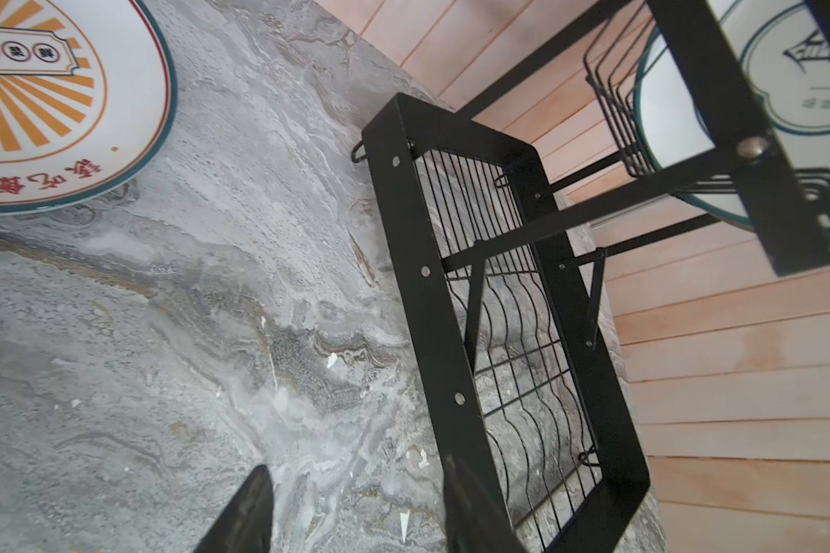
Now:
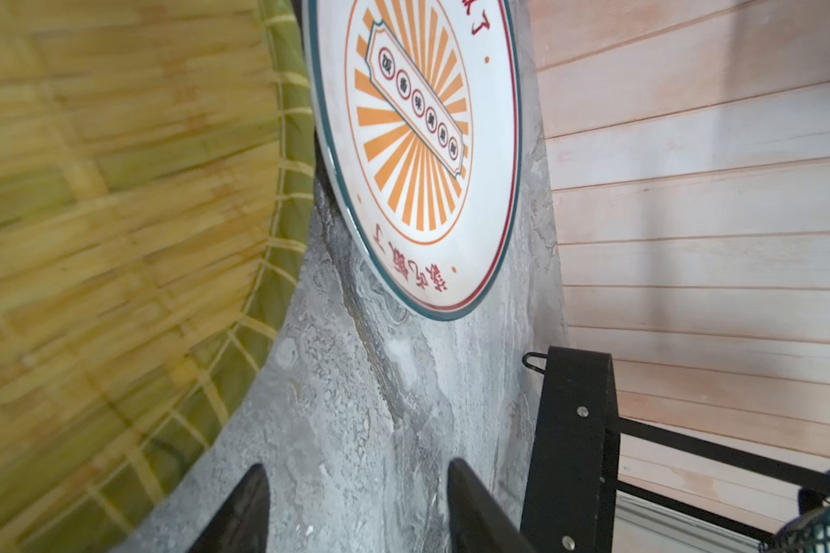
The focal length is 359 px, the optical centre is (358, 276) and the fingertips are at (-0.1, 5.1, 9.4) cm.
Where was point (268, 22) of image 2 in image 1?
out of view
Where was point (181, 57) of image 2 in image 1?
out of view
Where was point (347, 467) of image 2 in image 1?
[96, 348]
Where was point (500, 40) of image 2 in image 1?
out of view
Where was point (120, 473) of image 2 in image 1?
out of view
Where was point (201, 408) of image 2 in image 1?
out of view
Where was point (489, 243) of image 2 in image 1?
[156, 96]
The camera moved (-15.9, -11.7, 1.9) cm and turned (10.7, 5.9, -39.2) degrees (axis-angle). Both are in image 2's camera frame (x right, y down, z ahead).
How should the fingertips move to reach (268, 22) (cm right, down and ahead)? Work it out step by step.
Same point in image 1: out of view, so can't triangulate
Depth: about 9.6 cm
Right of the camera: about -2.4 cm
Down from the camera: about -6.4 cm
From the fingertips = (right, down, depth) - fingertips = (-2.4, -6.4, 9.6) - (-0.1, 5.1, 9.4) = (-2.3, -11.5, 0.2) cm
Between the fingers? no
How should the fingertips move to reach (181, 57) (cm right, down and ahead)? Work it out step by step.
Same point in image 1: out of view, so can't triangulate
Depth: about 8.6 cm
Right of the camera: about -4.3 cm
Down from the camera: about -4.9 cm
From the fingertips = (right, down, depth) - fingertips = (-4.3, -4.9, 8.6) - (-0.1, 5.1, 9.4) = (-4.2, -10.0, -0.8) cm
Between the fingers? no
